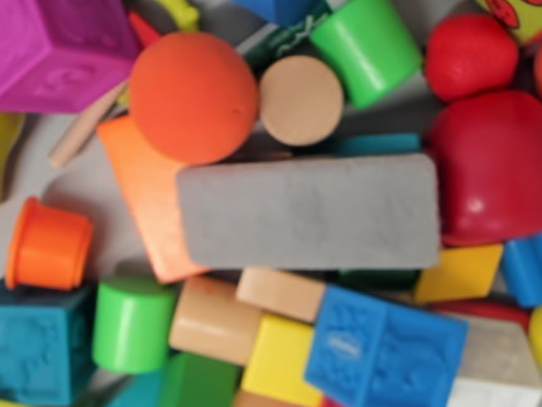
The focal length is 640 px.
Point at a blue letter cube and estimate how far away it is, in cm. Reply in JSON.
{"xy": [385, 358], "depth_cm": 30.1}
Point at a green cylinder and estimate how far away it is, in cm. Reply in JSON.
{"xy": [365, 41], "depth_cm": 31.2}
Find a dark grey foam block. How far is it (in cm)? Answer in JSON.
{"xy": [326, 212], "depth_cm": 29.8}
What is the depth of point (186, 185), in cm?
31.4
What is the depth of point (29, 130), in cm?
35.6
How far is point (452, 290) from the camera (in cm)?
34.6
